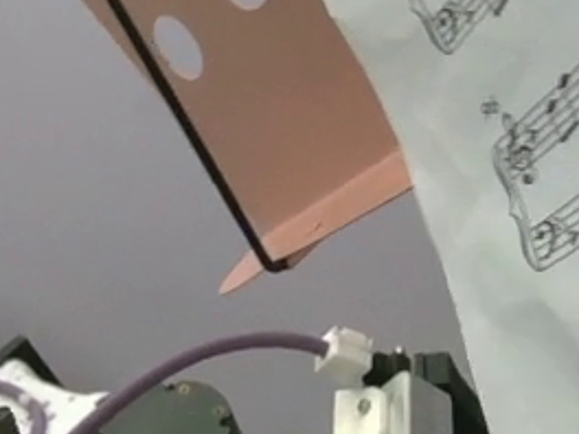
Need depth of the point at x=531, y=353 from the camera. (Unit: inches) Around 5.6 in
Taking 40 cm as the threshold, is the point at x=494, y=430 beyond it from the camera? No
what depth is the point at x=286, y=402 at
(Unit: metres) Around 0.918 m
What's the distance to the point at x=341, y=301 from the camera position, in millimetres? Around 902 mm
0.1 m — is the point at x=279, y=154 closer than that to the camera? No
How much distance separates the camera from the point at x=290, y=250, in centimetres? Around 22.8 cm
